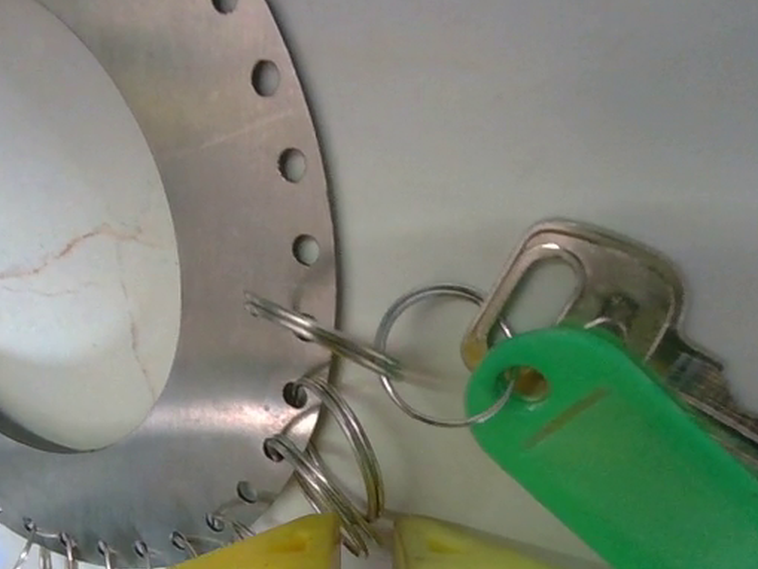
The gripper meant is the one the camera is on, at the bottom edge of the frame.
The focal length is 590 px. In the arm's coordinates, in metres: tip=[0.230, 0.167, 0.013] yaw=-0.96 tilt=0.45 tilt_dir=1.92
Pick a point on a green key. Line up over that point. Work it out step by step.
Green key: at (647, 484)
Going straight down, the gripper lands at: (373, 535)
Offset right in the picture ≈ 0.037 m
Offset up in the picture ≈ 0.024 m
Picture right, in the arm's axes = (cos(yaw), sin(yaw)) = (cos(-0.96), sin(-0.96)) = (0.574, -0.819)
Picture up, in the arm's axes = (-sin(yaw), cos(yaw)) = (0.819, 0.574)
Move = offset right · picture right + offset up · picture up = 0.037 · (0.574, -0.819) + 0.024 · (0.819, 0.574) = (0.041, -0.017) m
Goal = tip + move = (0.230, 0.167) + (0.041, -0.017) = (0.271, 0.150) m
Length of the move = √(0.041² + (-0.017)²) = 0.044 m
Already lined up (within 0.02 m)? 0.044 ≥ 0.02, so no
